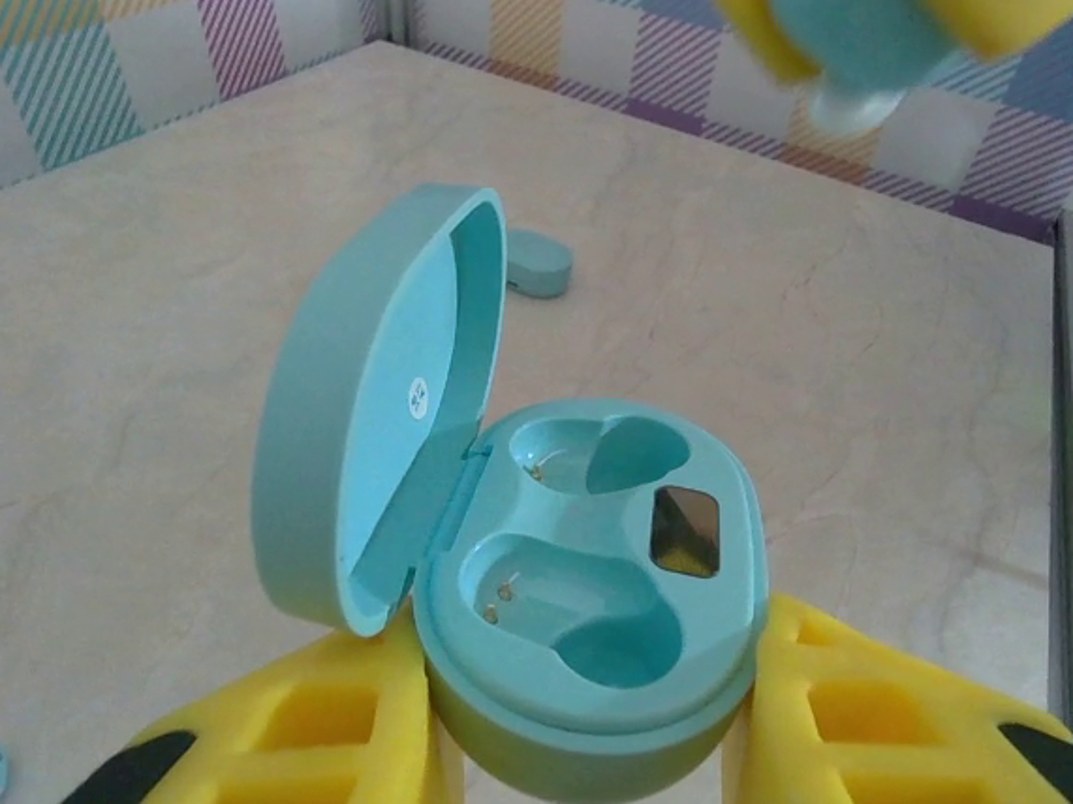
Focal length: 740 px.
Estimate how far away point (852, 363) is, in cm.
47.4
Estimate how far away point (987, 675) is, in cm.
32.1
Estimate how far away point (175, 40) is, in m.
0.62
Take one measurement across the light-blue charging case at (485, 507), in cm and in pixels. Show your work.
Physical size ≈ 5.5 cm
Opposite edges: (301, 306), (708, 752)
Size in the image = √((708 − 301)² + (752 − 306)²) = 604 px
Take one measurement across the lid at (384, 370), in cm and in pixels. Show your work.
Physical size ≈ 4.9 cm
Opposite edges: (308, 619), (442, 186)
Size in the image = √((442 − 308)² + (619 − 186)²) = 453 px
